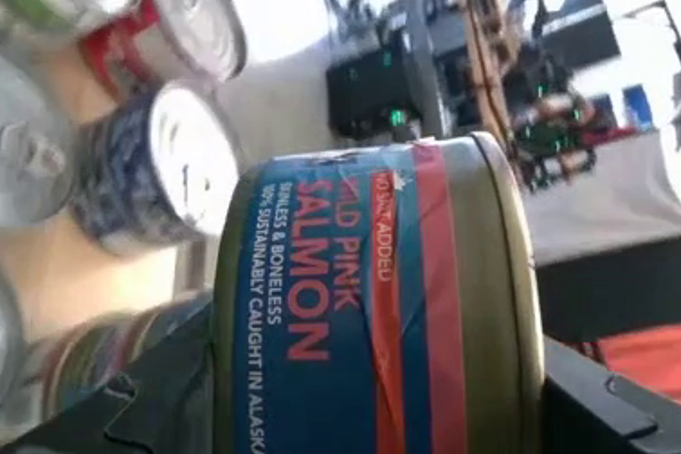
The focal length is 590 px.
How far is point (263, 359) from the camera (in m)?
0.080
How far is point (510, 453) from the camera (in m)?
0.074
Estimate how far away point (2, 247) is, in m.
0.269
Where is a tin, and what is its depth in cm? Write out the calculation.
Location: (382, 363)
Endpoints: (215, 345), (541, 345)
Span in pixels = 541 - 215 = 326 px
True span ≈ 4.4 cm
Depth = focal length · true span / span in pixels = 590 · 4.4 / 326 = 8.0 cm
